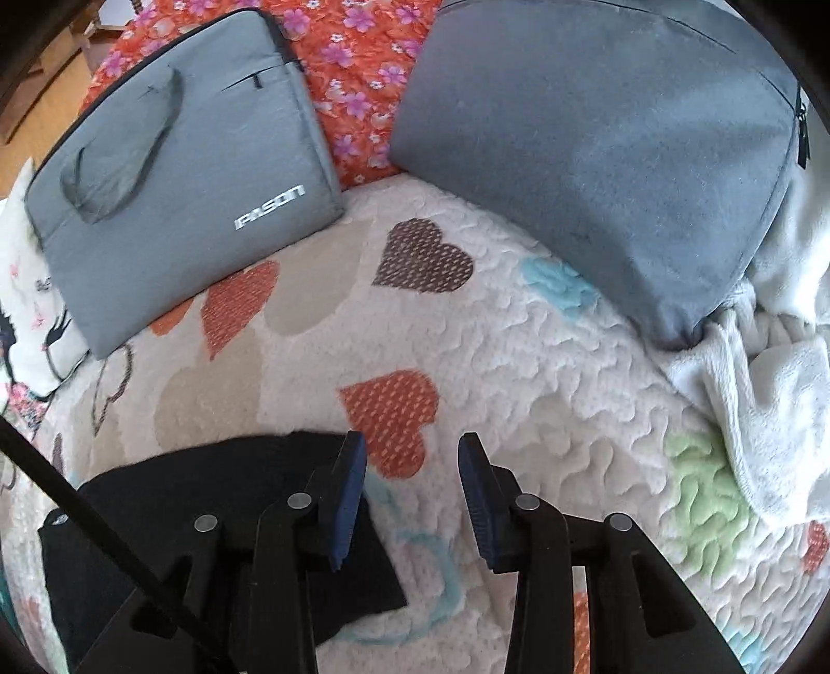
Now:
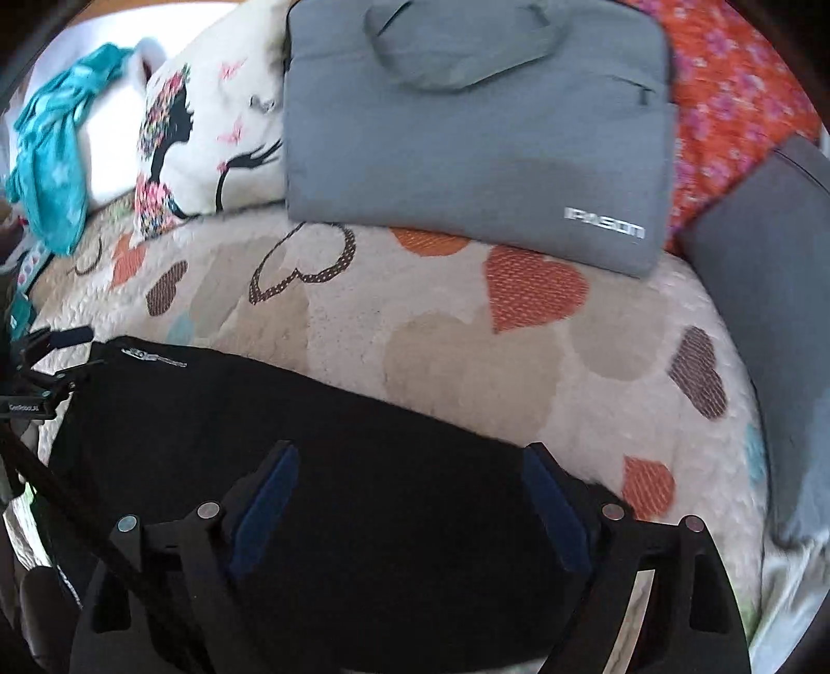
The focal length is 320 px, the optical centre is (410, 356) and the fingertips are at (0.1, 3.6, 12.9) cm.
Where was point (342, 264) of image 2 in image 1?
[128, 373]
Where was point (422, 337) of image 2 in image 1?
[171, 396]
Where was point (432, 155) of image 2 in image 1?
[140, 254]
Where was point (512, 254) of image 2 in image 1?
[221, 286]
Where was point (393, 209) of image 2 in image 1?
[140, 311]
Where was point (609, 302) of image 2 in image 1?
[299, 267]
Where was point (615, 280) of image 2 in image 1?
[307, 244]
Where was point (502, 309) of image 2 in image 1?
[214, 336]
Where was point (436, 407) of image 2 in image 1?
[188, 440]
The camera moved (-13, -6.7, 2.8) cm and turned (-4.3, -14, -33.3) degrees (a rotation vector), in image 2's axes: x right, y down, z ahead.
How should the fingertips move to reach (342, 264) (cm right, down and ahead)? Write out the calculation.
Match in image 1: (128, 373)
Lens distortion: too large to triangulate
Estimated depth ≈ 26.1 cm
Right of the camera ≈ -5.8 cm
Down from the camera ≈ -7.9 cm
From the fingertips = (right, down, depth) − fingertips = (-5.8, -7.9, 26.1) − (0.1, 3.6, 12.9) = (-5.9, -11.5, 13.2) cm
Between the fingers? no
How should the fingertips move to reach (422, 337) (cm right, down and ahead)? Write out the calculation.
Match in image 1: (171, 396)
Lens distortion: too large to triangulate
Estimated depth ≈ 21.4 cm
Right of the camera = (x − centre x) × depth / focal length = (422 − 410) × 21.4 / 320 = 0.8 cm
Down from the camera = (y − centre y) × depth / focal length = (337 − 356) × 21.4 / 320 = -1.3 cm
From the fingertips = (right, down, depth) − fingertips = (0.8, -1.3, 21.4) − (0.1, 3.6, 12.9) = (0.7, -4.9, 8.5) cm
Between the fingers? no
